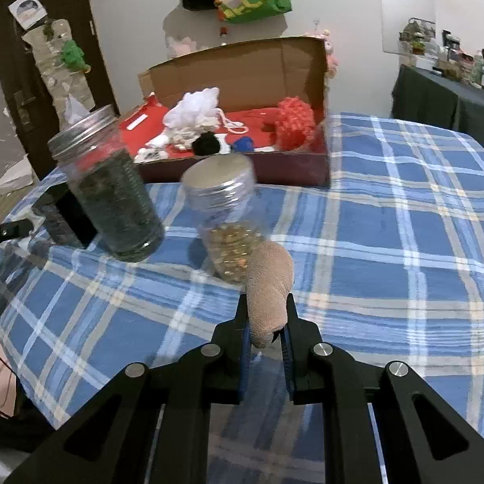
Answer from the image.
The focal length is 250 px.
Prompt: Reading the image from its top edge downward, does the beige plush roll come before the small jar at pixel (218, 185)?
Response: no

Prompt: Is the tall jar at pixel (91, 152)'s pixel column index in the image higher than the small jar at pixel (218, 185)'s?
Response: no

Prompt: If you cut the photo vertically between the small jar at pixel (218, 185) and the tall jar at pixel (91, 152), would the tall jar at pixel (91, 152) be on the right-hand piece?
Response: no

